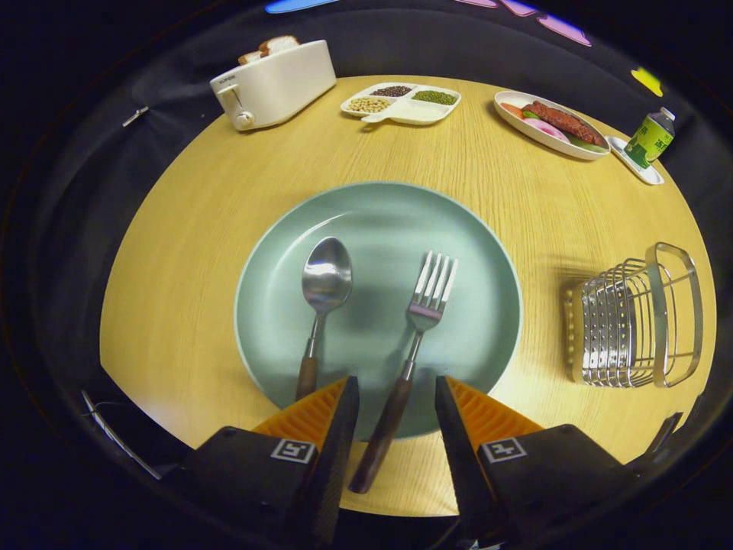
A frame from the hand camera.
Between the pale green plate at (471, 252) and the fork at (420, 321), the distance is 7.1 centimeters.
The z-distance from the camera to the fork at (420, 321) is 16.5 centimeters.
The spoon at (324, 283) sits 17.8 centimeters from the camera.
Pixel (239, 367) has a depth from the camera of 17.6 centimeters.
Measured from the camera, the pale green plate at (471, 252) is 17.5 centimeters away.
A string stretched from pixel (200, 378) to the spoon at (324, 283) would measure 16.3 centimeters.
The scene depth at pixel (200, 378) is 17.6 centimeters.
